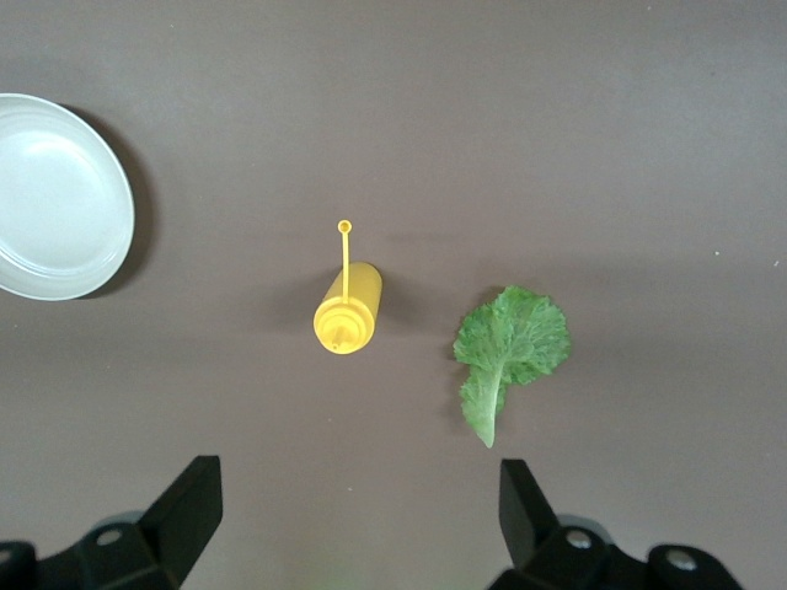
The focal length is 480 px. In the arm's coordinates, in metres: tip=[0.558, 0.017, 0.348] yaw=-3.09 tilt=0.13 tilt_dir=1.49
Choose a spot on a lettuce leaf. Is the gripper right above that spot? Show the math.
Lettuce leaf: pixel (512, 341)
Spot straight below the gripper: (388, 274)
Error right in the picture ≈ 0.130 m
Error up in the picture ≈ -0.069 m
Picture right, in the arm's axes = (cos(yaw), sin(yaw)) = (cos(-3.09), sin(-3.09)) = (-0.999, -0.052)
Picture up, in the arm's axes = (-sin(yaw), cos(yaw)) = (0.052, -0.999)
Move = error right · picture right + error up · picture up = 0.130 · (-0.999, -0.052) + (-0.069) · (0.052, -0.999) = (-0.133, 0.062) m
Goal = tip + move = (0.558, 0.017) + (-0.133, 0.062) = (0.425, 0.079) m
Distance to move = √((-0.133)² + 0.062²) = 0.147 m
Lined up (within 0.02 m)? 0.147 ≥ 0.02, so no
